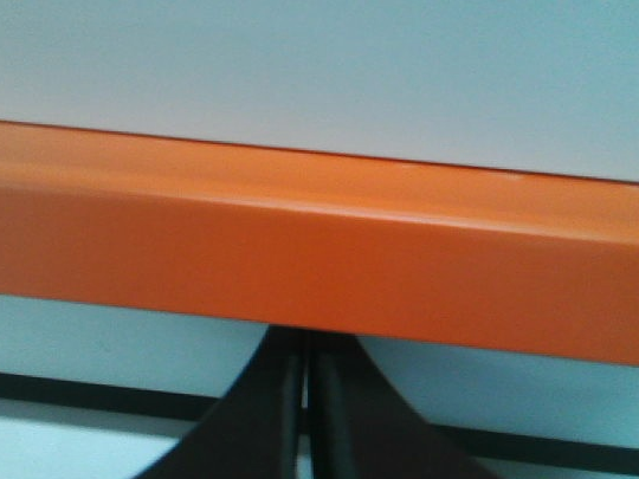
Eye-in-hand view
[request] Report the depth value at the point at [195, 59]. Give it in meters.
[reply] The point at [195, 59] has a depth from the camera of 0.089 m.
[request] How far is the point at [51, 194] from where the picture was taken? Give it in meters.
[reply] The distance from the camera to the point at [51, 194] is 0.083 m.
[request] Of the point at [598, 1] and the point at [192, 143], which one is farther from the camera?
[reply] Comparing the point at [598, 1] and the point at [192, 143], the more distant object is the point at [192, 143].
